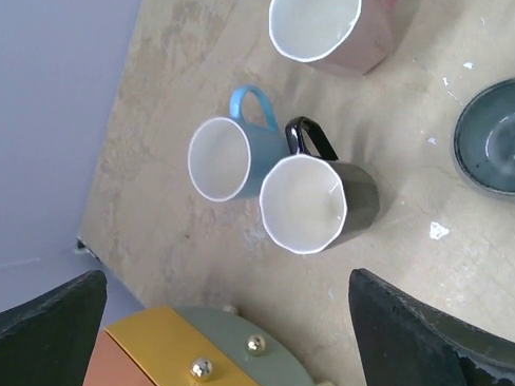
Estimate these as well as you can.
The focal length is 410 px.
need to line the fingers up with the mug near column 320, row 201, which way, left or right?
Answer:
From what I can see, right.
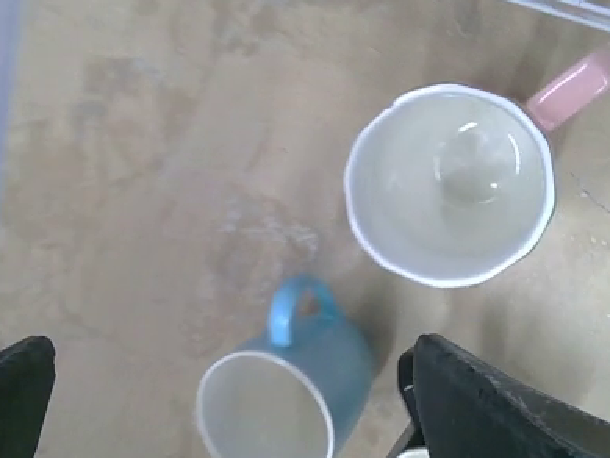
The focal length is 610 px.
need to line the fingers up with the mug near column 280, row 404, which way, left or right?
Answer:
From what I can see, right.
